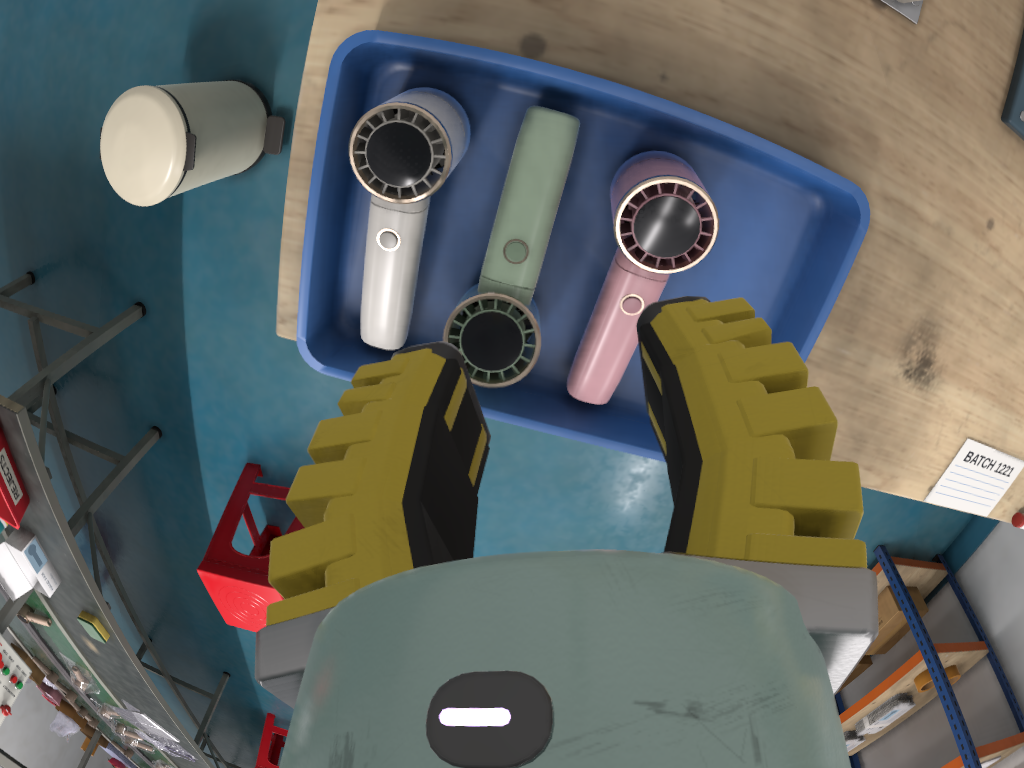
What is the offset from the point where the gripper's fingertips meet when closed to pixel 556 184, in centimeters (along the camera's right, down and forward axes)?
(1.2, -10.7, 14.1)

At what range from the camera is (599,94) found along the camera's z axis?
235 millimetres

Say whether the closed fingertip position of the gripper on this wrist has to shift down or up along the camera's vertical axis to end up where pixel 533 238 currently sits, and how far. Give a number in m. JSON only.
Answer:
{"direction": "up", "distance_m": 0.080}

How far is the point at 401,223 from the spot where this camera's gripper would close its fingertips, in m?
0.185

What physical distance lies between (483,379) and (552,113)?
0.488ft

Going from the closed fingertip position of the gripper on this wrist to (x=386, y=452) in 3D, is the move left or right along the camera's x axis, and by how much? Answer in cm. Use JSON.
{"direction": "left", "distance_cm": 3.3}

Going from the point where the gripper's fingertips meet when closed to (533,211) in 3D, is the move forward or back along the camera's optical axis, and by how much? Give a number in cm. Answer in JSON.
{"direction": "forward", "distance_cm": 14.5}

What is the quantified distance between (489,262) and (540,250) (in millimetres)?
28

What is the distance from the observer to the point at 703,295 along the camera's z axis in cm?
31.5

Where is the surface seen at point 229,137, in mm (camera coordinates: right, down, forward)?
(-601, -525, 928)

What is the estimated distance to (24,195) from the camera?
46.62 inches

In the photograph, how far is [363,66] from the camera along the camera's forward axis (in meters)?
0.246

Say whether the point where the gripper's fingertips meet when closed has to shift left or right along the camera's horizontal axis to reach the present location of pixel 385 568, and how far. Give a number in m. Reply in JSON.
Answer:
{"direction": "left", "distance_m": 0.028}

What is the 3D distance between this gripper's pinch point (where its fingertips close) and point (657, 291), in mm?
179

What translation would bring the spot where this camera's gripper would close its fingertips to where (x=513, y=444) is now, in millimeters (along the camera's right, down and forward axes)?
(-6, 169, 1393)

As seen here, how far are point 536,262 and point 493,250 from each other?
0.024 metres

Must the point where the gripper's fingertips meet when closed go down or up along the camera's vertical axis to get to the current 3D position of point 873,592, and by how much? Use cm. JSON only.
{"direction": "down", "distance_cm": 1.9}

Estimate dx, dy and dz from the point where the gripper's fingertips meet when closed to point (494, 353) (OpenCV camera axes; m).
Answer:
(-0.020, -0.021, 0.168)

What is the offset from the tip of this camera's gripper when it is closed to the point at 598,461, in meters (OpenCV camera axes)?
(0.242, 0.222, 1.401)

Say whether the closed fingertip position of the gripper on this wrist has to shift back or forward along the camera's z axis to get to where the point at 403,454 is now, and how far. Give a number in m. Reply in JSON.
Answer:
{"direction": "back", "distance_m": 0.026}
